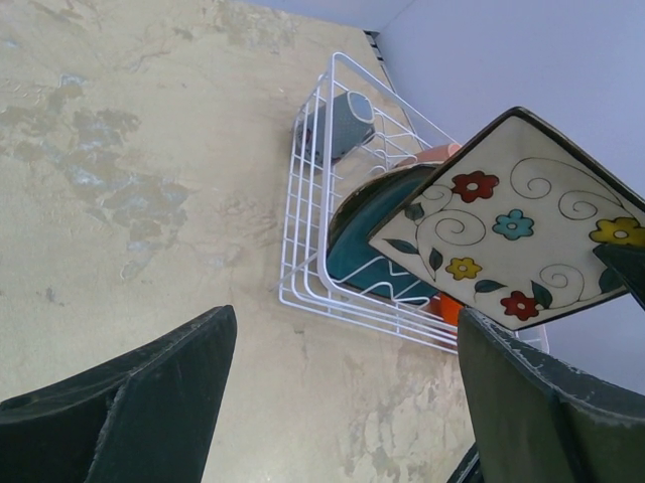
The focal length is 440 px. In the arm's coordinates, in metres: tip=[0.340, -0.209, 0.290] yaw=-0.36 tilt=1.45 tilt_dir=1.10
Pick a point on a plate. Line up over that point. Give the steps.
Plate: pixel (495, 230)
Spot straight below the gripper: (111, 423)
Gap right in the picture ≈ 0.209 m
Gap up in the picture ≈ 0.155 m
Picture right, in the arm's axes = (cos(yaw), sin(yaw)) = (cos(-0.36), sin(-0.36)) = (0.936, -0.352)
Picture up, in the arm's axes = (-sin(yaw), cos(yaw)) = (0.352, 0.936)
Move = gap right × picture right + gap up × picture up = 0.209 × (0.936, -0.352) + 0.155 × (0.352, 0.936) = (0.250, 0.072) m
Target = tip + move = (0.340, -0.209) + (0.250, 0.072) = (0.590, -0.137) m
Distance to move = √(0.250² + 0.072²) = 0.260 m
Already lined up (within 0.02 m)? 0.260 ≥ 0.02, so no
